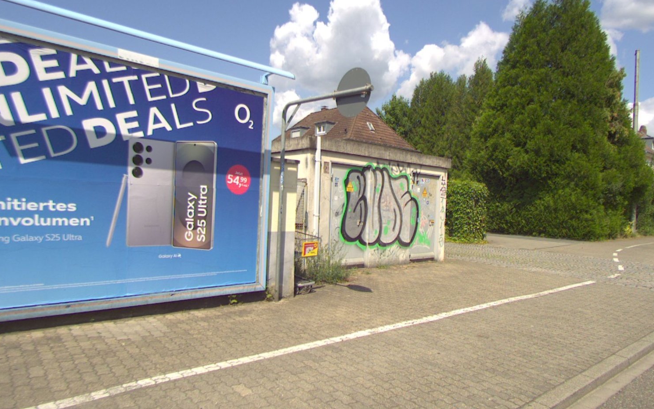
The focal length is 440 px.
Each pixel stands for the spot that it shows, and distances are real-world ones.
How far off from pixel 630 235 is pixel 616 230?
119 inches

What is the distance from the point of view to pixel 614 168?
2294cm

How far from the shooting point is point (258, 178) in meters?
6.23

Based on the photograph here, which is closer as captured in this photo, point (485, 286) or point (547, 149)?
point (485, 286)

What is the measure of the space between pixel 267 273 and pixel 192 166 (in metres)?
1.91

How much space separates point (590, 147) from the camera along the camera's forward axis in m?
22.7

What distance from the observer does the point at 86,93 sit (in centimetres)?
475

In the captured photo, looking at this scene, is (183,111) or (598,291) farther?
(598,291)

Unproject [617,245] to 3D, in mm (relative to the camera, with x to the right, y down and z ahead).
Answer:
(12845, 1774, 19297)

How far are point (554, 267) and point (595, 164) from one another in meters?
13.3

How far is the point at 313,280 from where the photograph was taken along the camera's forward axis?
7.38 m

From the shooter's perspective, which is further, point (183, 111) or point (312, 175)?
point (312, 175)

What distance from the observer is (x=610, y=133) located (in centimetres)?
2394

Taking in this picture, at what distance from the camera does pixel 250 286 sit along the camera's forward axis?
6.15m

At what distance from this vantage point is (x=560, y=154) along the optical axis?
22685mm

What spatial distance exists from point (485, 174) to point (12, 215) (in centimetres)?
2486

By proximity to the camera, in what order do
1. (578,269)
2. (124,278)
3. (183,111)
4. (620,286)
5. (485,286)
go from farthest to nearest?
(578,269) → (620,286) → (485,286) → (183,111) → (124,278)

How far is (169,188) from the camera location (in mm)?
5399

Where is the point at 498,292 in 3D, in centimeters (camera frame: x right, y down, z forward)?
(308, 152, 777)

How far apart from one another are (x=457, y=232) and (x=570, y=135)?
880cm

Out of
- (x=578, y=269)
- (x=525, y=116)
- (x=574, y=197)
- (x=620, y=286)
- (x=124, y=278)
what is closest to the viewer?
(x=124, y=278)

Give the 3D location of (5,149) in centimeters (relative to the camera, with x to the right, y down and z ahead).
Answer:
(-317, -52, 432)

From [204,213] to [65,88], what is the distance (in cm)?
203
